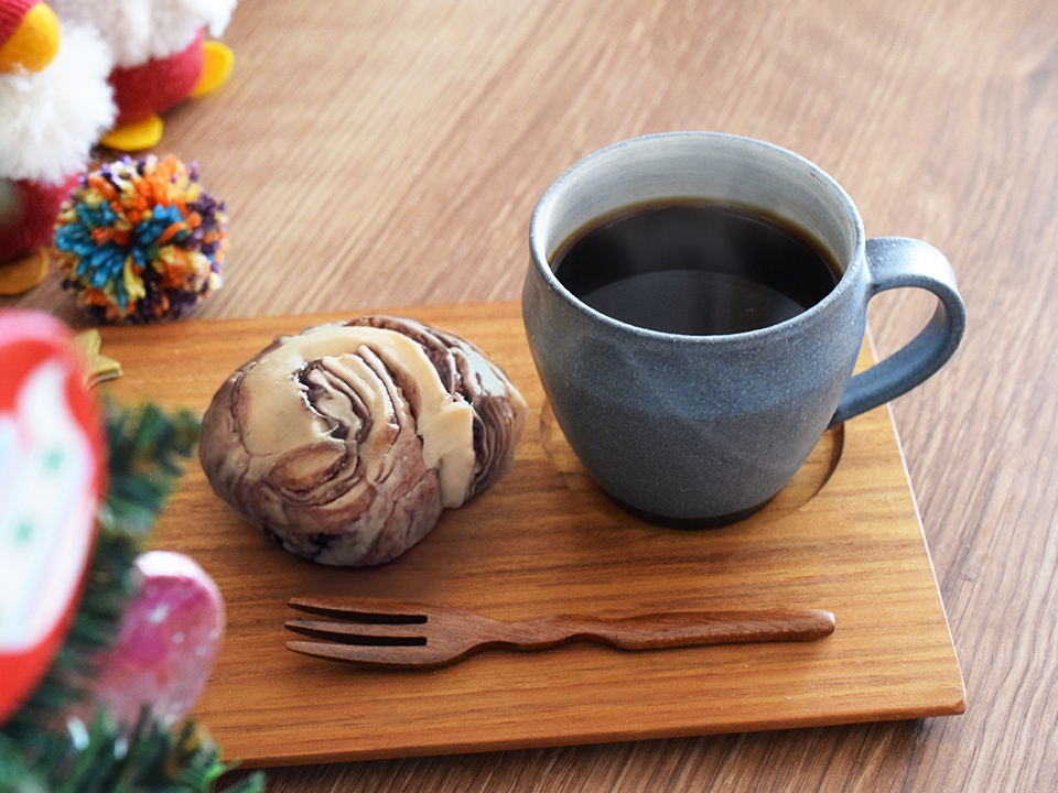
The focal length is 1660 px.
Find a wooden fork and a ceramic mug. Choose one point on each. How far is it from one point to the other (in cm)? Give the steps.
Wooden fork: pixel (479, 632), depth ≈ 41.4 cm
Ceramic mug: pixel (718, 383), depth ≈ 39.6 cm
Offset in the image plane ≈ 8.4 cm
Depth offset = 41.4 - 39.6 = 1.8 cm
Straight-line distance = sqrt(offset in the image plane^2 + depth offset^2) = sqrt(8.4^2 + 1.8^2) = 8.6 cm
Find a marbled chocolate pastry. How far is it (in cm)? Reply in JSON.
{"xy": [359, 436], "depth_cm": 42.1}
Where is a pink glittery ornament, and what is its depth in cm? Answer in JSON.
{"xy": [162, 641], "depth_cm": 32.3}
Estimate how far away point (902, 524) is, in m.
0.442
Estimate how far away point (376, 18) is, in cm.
66.0
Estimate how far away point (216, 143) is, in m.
0.601
